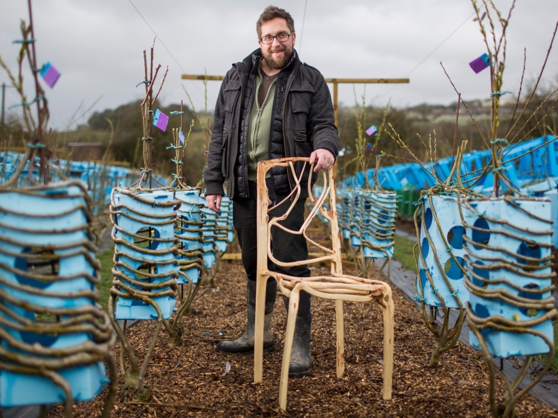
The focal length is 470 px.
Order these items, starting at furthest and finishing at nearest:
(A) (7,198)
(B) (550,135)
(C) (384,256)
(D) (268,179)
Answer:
1. (B) (550,135)
2. (C) (384,256)
3. (D) (268,179)
4. (A) (7,198)

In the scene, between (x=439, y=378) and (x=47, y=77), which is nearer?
(x=47, y=77)

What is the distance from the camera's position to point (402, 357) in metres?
2.57

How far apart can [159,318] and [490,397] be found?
4.35ft

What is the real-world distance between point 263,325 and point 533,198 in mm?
1250

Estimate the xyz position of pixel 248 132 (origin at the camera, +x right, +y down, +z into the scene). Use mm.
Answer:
(-163, -408, 2516)

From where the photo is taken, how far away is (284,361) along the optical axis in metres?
1.89

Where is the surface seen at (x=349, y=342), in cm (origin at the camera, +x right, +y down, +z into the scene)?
(43, 81, 288)

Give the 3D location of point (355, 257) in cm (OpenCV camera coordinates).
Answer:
(78, 49, 479)

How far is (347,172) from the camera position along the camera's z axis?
34.6 feet

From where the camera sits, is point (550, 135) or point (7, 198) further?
point (550, 135)

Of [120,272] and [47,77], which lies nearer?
[47,77]

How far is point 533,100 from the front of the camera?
37.2 feet

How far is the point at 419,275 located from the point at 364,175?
255 cm

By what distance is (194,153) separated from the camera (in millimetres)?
17996

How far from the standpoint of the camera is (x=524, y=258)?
150 cm

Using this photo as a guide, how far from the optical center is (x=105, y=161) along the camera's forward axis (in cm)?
608

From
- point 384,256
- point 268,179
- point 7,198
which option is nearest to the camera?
point 7,198

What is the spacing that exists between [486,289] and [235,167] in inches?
56.6

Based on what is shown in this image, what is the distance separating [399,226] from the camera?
36.8ft

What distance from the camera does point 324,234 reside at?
791cm

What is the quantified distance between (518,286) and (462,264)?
38.9 inches

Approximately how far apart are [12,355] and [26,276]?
211mm
